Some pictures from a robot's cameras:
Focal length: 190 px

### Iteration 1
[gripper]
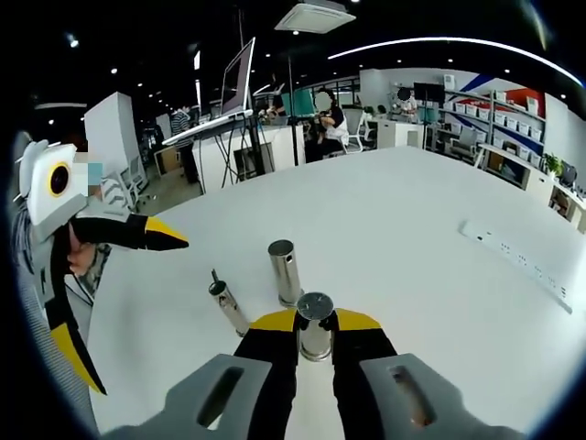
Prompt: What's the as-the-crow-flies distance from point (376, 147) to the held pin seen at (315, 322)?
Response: 3588 mm

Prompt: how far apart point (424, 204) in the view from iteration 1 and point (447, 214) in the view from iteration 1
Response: 49 mm

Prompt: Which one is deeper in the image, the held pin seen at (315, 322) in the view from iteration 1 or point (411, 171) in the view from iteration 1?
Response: point (411, 171) in the view from iteration 1


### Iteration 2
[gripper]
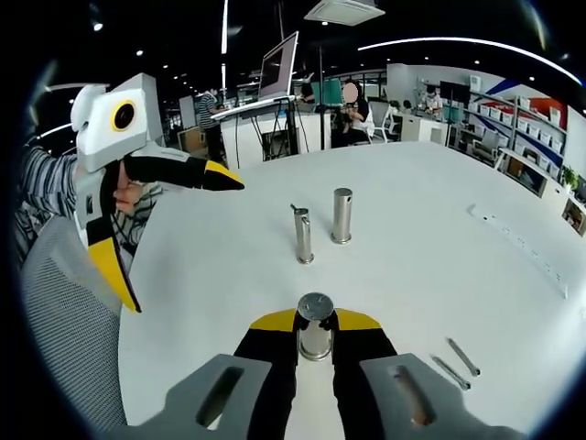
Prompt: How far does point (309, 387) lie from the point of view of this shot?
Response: 104 mm

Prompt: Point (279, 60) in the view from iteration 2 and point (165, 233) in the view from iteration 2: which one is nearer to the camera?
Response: point (165, 233) in the view from iteration 2


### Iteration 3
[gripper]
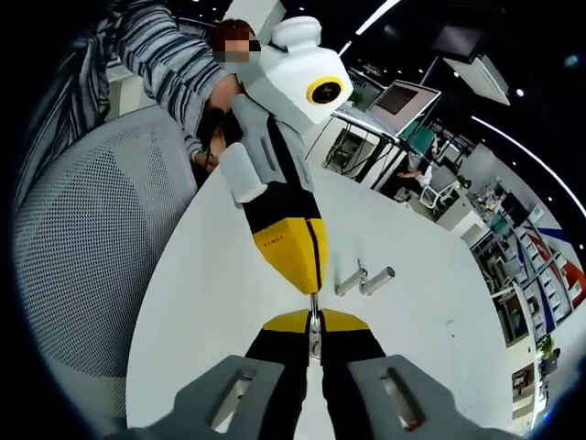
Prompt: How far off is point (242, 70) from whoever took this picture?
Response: 95 mm

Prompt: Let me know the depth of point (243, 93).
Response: 102 mm

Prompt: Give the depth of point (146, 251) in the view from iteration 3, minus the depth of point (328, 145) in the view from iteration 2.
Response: -1858 mm

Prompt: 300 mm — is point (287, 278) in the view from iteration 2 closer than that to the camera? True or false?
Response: true

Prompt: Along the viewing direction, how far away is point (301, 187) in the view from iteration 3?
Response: 137 mm

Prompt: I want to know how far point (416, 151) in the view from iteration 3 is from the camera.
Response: 1477 mm

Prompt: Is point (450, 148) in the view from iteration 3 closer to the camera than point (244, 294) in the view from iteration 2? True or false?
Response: false

